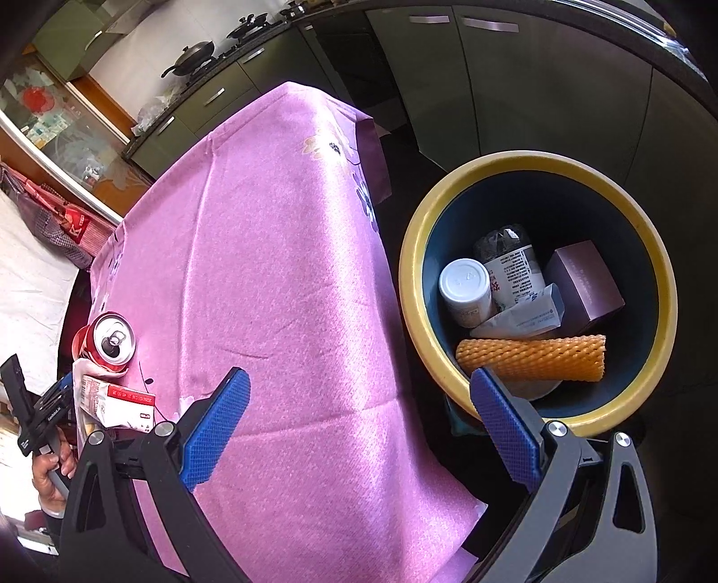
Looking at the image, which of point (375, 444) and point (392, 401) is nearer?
point (375, 444)

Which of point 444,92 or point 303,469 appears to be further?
point 444,92

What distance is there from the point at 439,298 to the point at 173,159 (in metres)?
1.86

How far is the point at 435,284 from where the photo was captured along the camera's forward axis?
23.4cm

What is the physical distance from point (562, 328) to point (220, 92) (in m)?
1.82

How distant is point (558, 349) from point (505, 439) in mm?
143

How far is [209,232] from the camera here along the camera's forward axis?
0.795 feet

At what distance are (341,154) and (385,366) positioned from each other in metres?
0.20

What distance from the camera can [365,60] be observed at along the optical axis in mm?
784

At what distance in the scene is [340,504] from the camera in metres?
0.11

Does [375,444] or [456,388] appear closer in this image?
[375,444]

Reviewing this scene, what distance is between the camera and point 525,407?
78 mm

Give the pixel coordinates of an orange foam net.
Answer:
(531, 356)

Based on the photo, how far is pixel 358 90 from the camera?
1.12 m

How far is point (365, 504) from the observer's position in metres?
0.10

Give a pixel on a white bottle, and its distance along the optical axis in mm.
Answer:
(464, 287), 227 mm

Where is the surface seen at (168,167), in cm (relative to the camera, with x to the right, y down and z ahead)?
(-121.2, -83.0, 134.2)

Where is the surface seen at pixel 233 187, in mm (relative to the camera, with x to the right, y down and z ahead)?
(-132, -116, 260)

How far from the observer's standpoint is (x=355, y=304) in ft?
0.51

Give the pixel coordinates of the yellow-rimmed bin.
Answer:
[663,268]

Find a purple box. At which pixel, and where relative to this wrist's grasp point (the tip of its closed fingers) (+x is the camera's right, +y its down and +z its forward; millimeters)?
(583, 282), offset (206, -49, 60)
